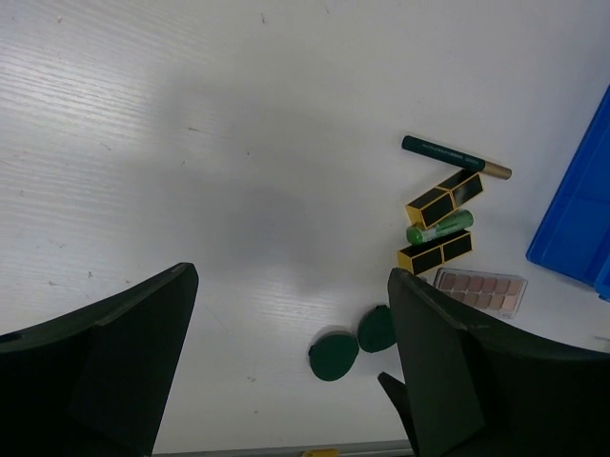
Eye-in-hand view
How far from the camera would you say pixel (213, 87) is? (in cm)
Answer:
~27.6 centimetres.
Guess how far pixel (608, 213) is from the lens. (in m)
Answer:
~0.367 metres.
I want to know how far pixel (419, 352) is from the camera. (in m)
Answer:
~0.114 metres.
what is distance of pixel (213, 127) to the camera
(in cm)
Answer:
~28.4 centimetres.
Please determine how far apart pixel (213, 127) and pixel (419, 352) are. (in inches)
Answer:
~9.1 inches.
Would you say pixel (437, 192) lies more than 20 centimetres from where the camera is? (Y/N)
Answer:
Y.
